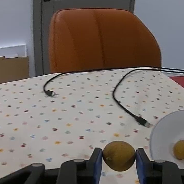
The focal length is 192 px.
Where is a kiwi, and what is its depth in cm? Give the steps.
Pixel: (119, 155)
Edges: (119, 140), (119, 171)
Apparent span = 171 − 140 = 31 px
Actual span ≈ 2.4 cm
Distance from the camera = focal length × actual span ÷ apparent span = 192 × 2.4 ÷ 31 = 14.9 cm
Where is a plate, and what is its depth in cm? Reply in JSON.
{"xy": [163, 131], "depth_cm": 26.3}
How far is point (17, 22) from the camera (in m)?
1.27
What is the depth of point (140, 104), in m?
0.38
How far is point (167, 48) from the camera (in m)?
1.29
